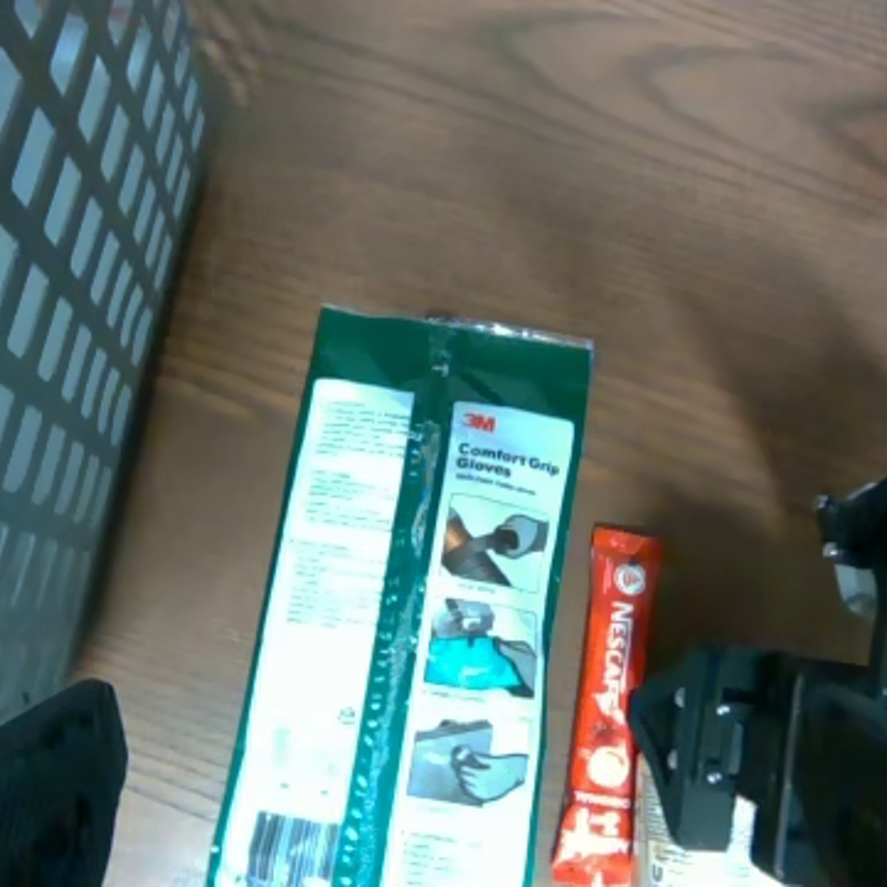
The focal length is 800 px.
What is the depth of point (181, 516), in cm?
37.8
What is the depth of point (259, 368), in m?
0.399
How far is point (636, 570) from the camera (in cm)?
37.5
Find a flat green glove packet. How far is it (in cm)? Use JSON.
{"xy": [425, 617], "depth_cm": 36.0}
